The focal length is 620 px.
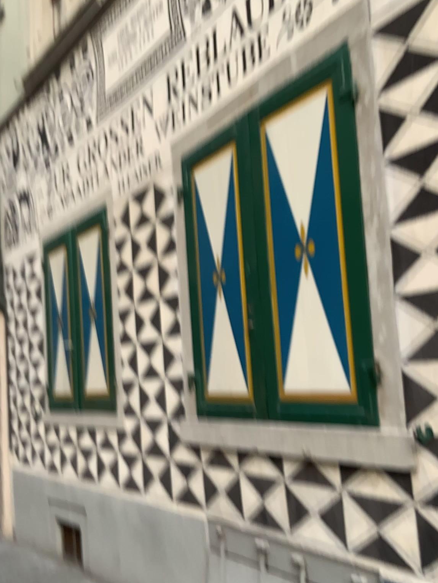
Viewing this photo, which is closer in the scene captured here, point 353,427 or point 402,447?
point 402,447

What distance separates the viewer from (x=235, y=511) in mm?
3358

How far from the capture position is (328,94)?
271 centimetres

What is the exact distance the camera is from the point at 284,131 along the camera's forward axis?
297 centimetres

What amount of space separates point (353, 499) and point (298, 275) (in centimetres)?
101

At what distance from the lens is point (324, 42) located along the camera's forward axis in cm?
275

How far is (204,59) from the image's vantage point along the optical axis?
3647mm

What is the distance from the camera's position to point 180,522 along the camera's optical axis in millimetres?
3819

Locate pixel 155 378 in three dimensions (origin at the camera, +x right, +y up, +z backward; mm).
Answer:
(-422, -578, -4091)

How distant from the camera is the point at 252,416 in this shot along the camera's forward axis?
3.18m

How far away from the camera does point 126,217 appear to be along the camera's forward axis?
4511mm

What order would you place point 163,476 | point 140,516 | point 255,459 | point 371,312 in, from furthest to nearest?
point 140,516 > point 163,476 > point 255,459 > point 371,312

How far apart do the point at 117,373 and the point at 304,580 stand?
2198mm

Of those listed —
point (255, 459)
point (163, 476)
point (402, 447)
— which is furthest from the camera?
point (163, 476)

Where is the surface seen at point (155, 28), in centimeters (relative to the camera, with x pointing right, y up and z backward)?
(-42, 175, -422)

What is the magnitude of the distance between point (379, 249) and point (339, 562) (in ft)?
4.48

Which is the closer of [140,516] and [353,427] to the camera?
[353,427]

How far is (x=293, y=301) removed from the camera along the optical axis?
290cm

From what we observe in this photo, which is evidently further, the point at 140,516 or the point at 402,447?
the point at 140,516

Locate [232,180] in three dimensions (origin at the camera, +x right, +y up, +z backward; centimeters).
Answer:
(7, 59, -333)

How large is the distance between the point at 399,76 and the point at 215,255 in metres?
1.47

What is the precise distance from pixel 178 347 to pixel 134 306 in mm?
573

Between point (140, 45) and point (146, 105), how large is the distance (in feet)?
1.58
